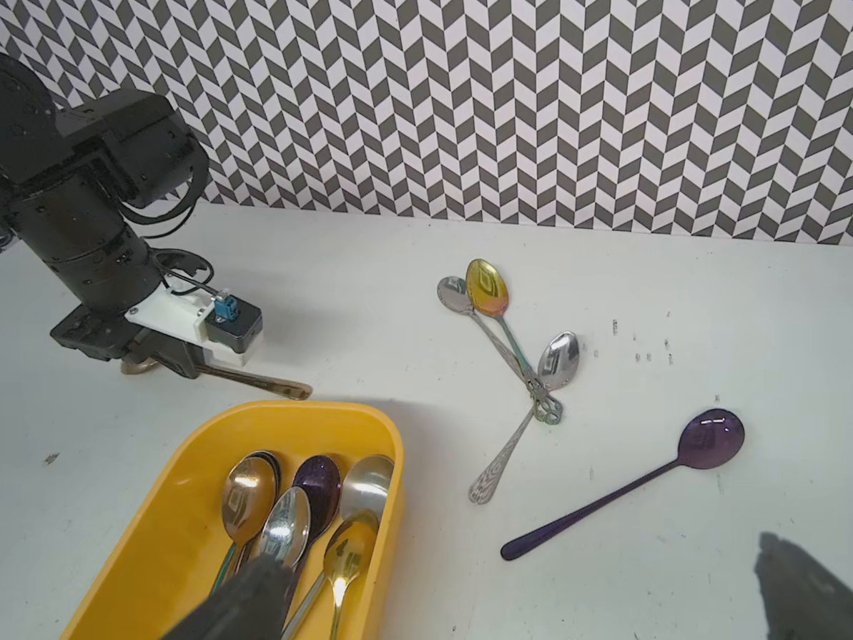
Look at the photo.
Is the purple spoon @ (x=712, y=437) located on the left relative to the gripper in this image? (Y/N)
N
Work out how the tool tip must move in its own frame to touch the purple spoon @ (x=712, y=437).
Right by 17.7 centimeters, down by 18.2 centimeters and forward by 23.2 centimeters
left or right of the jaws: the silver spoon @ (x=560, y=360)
Right
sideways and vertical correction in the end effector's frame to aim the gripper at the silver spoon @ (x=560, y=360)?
Right by 6.7 centimeters and down by 16.8 centimeters
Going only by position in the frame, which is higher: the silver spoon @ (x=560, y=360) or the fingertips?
The silver spoon @ (x=560, y=360)
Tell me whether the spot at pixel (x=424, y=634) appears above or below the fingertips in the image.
Below
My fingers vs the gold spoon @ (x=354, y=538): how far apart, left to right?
Left by 9.3 centimeters
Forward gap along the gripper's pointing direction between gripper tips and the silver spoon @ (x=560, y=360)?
31.1 centimeters
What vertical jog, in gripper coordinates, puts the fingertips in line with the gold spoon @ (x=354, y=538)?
Down by 20.6 centimeters
